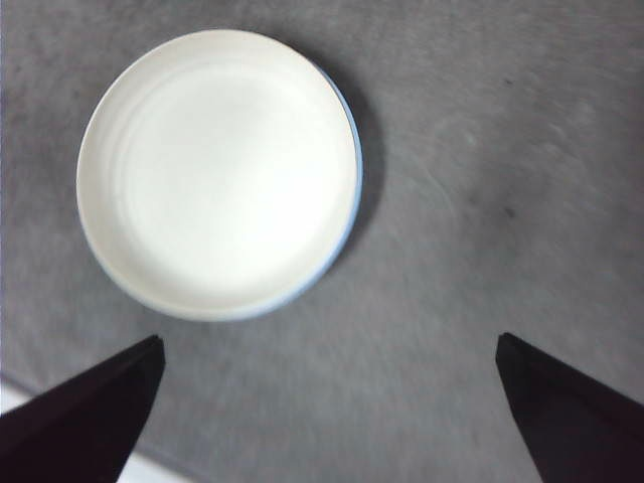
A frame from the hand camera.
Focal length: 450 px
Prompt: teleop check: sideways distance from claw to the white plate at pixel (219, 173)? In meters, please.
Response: It's 0.082 meters left.

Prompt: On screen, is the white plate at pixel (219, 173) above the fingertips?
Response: Yes.

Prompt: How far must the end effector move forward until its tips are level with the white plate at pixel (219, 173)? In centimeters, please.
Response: Around 22.6 centimeters forward.

